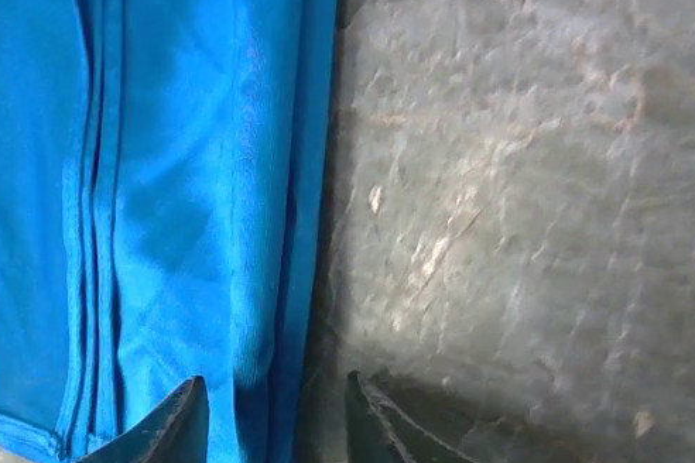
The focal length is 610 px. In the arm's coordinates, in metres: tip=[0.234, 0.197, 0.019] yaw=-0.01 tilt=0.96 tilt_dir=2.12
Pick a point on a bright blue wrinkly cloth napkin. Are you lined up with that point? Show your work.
Bright blue wrinkly cloth napkin: pixel (147, 83)
Spot straight below the gripper: (294, 386)
Offset right in the image ~ -0.056 m
Offset up in the image ~ 0.083 m
Image right, in the arm's axes = (cos(yaw), sin(yaw)) = (cos(-0.01), sin(-0.01)) = (1.000, -0.010)
Image up, in the arm's axes = (-sin(yaw), cos(yaw)) = (0.010, 1.000)
Move = offset right * image right + offset up * image up = -0.056 * (1.000, -0.010) + 0.083 * (0.010, 1.000) = (-0.055, 0.084) m
New position = tip + move = (0.234, 0.197) + (-0.055, 0.084) = (0.179, 0.281) m
Length of the move = sqrt((-0.055)**2 + 0.084**2) = 0.100 m
Lined up (within 0.02 m)? 0.100 >= 0.02, so no
